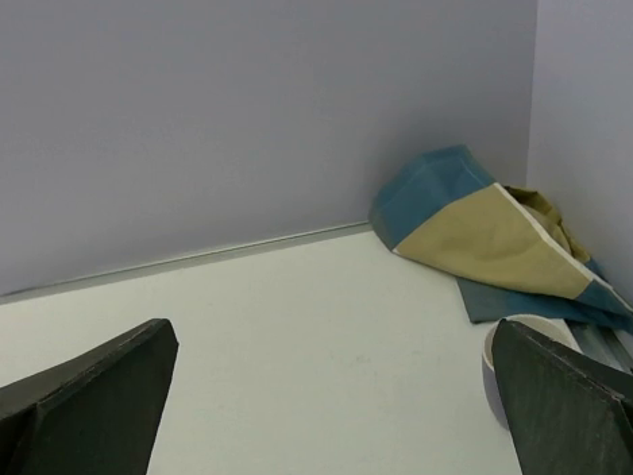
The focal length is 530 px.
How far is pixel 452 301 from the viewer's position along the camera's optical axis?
65.8 cm

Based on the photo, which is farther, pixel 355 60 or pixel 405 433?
pixel 355 60

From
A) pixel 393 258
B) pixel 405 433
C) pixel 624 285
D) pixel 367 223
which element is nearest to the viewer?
pixel 405 433

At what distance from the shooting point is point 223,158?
0.760 m

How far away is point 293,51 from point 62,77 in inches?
11.34

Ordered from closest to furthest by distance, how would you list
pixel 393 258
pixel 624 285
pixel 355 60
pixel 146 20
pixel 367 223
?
pixel 624 285 → pixel 146 20 → pixel 355 60 → pixel 393 258 → pixel 367 223

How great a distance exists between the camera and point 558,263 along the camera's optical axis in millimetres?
604

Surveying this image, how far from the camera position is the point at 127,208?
0.800m

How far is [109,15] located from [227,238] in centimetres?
35.5

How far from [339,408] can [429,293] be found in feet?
0.645

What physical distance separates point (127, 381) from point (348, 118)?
0.653 meters

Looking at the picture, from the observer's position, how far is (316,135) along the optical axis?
747 mm

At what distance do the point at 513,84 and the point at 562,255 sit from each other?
0.836 feet

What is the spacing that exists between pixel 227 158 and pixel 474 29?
36.9cm

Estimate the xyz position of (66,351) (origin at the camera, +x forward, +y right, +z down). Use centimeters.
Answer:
(72.1, -33.9, 15.5)

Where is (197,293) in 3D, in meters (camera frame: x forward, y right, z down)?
(0.765, -0.170, 0.081)

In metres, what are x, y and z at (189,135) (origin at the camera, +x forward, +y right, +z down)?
(0.733, -0.172, -0.138)

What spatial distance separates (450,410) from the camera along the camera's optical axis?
1.783ft

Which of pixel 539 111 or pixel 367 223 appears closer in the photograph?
pixel 539 111

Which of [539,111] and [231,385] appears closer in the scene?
[231,385]

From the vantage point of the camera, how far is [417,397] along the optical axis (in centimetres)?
56.4

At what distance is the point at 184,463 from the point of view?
0.556m

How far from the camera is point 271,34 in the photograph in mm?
657
